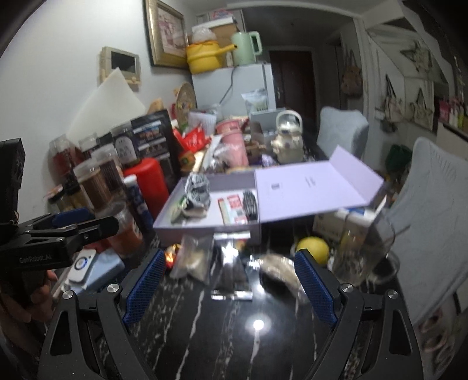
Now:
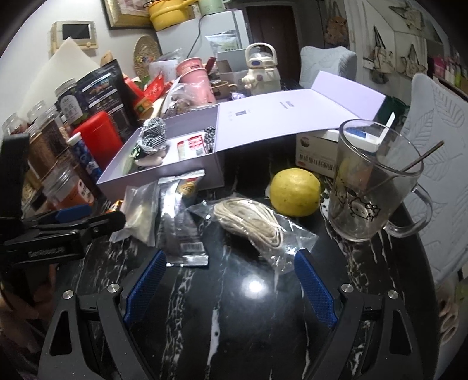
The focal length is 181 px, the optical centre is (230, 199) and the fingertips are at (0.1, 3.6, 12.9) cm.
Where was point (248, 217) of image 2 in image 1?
[283, 269]
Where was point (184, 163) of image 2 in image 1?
[235, 226]
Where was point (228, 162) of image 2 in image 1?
[262, 224]
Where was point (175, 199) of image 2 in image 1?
[233, 253]
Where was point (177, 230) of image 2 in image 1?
[234, 275]
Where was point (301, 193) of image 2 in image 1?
[316, 256]
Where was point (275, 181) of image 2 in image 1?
[299, 245]
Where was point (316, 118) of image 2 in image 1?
[331, 198]
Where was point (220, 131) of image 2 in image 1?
[260, 202]
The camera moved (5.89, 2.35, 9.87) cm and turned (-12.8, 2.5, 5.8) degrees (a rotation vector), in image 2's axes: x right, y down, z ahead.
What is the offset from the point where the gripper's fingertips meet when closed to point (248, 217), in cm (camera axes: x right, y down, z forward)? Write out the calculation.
In image 1: (283, 269)
Lens distortion: too large to triangulate
Depth by eye: about 17.5 cm
Right of the camera = (x - centre x) * depth / focal length = (248 - 230) * 17.5 / 181 = 1.7 cm
Down from the camera = (y - centre y) * depth / focal length = (217 - 199) * 17.5 / 181 = 1.7 cm
Offset = (right, down, depth) - fingertips = (1.7, 1.7, 17.5) - (0.1, 3.6, 12.9) = (1.6, -1.9, 4.6) cm
Between the fingers? no
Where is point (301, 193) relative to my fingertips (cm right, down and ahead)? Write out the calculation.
In image 1: (316, 256)
Lens distortion: too large to triangulate
Depth by eye: about 17.1 cm
Right of the camera: about 7.1 cm
Down from the camera: about -0.6 cm
Offset = (right, down, depth) - fingertips = (7.1, -0.6, 17.1) - (0.1, 3.6, 12.9) = (7.0, -4.2, 4.2) cm
Between the fingers? no
